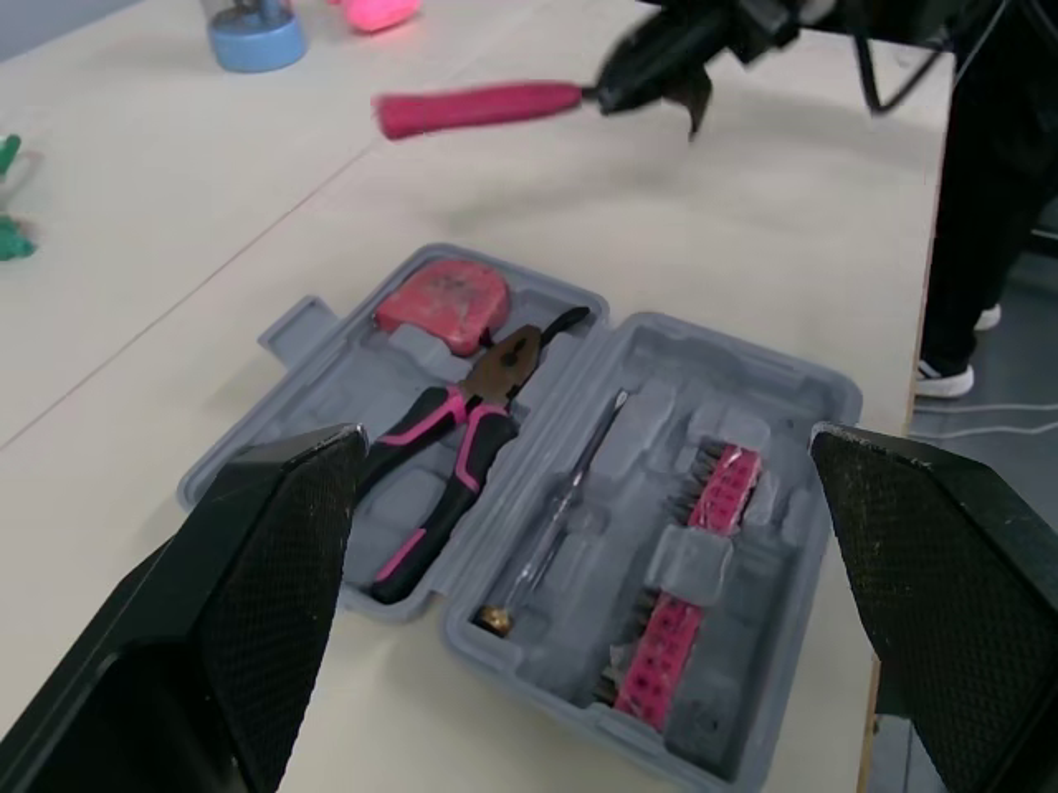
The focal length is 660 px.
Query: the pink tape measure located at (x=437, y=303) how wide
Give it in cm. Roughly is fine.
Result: 6 centimeters
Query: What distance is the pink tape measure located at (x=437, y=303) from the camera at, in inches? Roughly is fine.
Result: 14 inches
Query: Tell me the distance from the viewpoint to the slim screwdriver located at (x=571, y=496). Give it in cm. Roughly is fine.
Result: 28 centimeters
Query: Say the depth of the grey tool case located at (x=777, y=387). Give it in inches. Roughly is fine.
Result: 13 inches
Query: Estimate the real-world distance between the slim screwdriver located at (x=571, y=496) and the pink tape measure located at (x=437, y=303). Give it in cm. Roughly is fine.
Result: 13 centimeters
